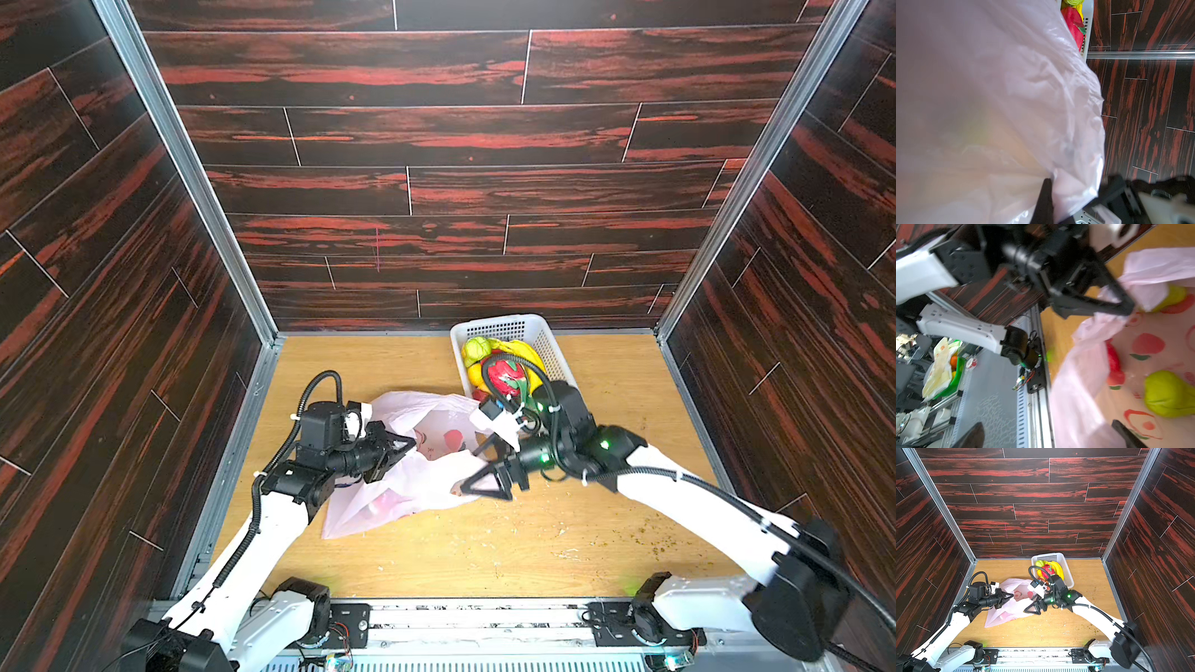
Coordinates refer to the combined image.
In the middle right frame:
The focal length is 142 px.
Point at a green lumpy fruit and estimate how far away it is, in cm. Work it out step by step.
Pixel: (1174, 396)
Endpoints: (1168, 417), (1188, 383)
Span in pixels = sqrt((1188 - 1168)**2 + (417 - 383)**2) = 39 px
Actual span ~ 5.9 cm
Depth = focal length * actual span / span in pixels = 142 * 5.9 / 39 = 21.5 cm
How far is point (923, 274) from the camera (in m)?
0.22
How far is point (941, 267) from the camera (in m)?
0.21
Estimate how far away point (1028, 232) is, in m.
0.18
